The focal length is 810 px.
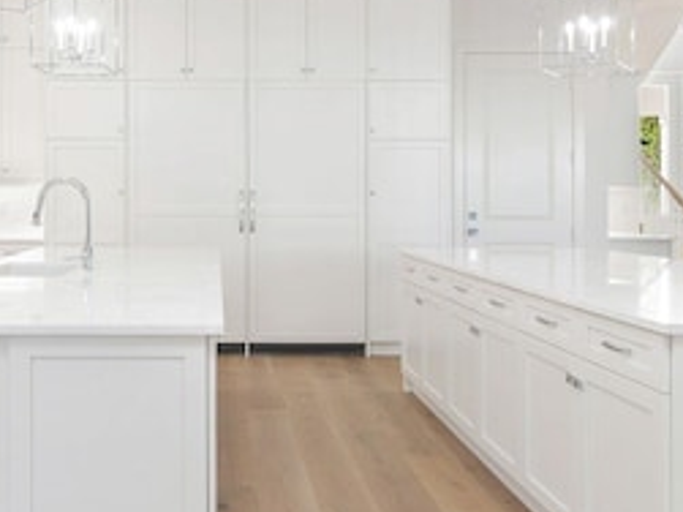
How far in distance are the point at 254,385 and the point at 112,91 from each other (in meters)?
2.28

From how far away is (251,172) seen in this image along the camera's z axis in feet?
18.5

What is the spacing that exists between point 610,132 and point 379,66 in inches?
80.6

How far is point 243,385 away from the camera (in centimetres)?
478

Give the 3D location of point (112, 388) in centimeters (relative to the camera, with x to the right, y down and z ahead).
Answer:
(-56, 32, 191)

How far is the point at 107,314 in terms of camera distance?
6.37 ft

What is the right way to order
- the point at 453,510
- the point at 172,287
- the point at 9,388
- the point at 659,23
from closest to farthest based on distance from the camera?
the point at 9,388 < the point at 172,287 < the point at 453,510 < the point at 659,23

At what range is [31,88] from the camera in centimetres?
566

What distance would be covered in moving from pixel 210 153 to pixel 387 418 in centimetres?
234

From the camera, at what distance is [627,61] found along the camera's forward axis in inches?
166

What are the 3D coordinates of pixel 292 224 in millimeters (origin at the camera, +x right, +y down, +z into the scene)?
(-375, -226, 5703)

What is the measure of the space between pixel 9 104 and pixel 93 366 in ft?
14.4

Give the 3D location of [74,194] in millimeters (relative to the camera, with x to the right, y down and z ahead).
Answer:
(-1911, -436, 5523)

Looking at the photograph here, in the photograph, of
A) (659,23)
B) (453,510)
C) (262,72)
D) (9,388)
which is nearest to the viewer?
(9,388)

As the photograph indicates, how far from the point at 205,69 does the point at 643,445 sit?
4134 mm

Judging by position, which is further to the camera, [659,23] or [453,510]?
[659,23]

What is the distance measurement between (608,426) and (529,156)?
4370mm

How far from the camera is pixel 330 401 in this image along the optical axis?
450cm

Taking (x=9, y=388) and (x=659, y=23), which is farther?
(x=659, y=23)

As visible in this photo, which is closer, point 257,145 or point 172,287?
point 172,287

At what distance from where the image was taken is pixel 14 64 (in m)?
5.62

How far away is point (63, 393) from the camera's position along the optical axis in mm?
1892

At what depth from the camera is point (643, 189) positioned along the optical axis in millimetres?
9029
